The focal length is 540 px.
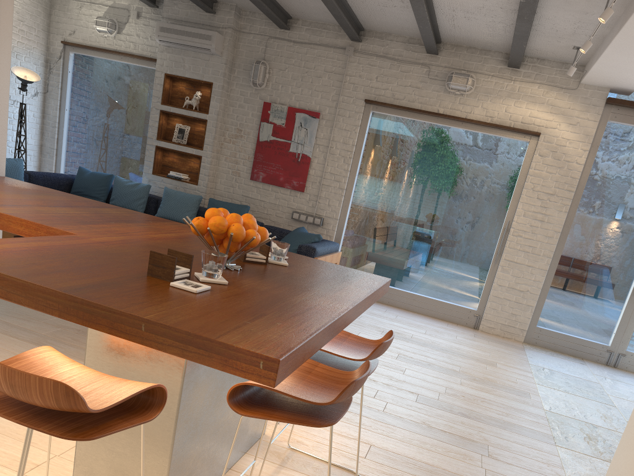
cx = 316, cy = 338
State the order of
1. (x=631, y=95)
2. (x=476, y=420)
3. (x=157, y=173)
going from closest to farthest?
(x=476, y=420) → (x=631, y=95) → (x=157, y=173)

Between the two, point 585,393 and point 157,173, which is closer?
point 585,393

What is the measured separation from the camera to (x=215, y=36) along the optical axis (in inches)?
250

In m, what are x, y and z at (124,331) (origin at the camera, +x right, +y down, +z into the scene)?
(-0.48, -0.02, 1.36)

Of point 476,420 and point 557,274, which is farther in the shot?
point 557,274

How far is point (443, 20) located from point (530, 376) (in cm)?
358

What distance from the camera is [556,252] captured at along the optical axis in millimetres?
6184

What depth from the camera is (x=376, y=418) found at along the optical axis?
11.1 ft

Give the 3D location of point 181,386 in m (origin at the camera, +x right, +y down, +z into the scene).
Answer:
(-0.44, 0.15, 1.74)

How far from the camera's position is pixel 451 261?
21.6ft

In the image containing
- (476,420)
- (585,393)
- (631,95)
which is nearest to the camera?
(476,420)

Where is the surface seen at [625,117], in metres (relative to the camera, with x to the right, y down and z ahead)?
(3.26, -2.34, 5.71)

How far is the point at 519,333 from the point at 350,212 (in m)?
2.54

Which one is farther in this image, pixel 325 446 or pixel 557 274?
pixel 557 274

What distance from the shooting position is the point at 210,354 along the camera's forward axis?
1301 millimetres

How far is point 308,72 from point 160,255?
562 cm

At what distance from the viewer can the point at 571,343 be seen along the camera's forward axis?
6.35 meters

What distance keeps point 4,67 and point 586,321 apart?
6053 mm

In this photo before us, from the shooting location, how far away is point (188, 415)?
1.85 m

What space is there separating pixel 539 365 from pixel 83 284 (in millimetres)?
5075

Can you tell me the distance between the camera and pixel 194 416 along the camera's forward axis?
190 centimetres

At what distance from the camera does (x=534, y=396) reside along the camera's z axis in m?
4.52

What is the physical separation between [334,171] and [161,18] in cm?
299
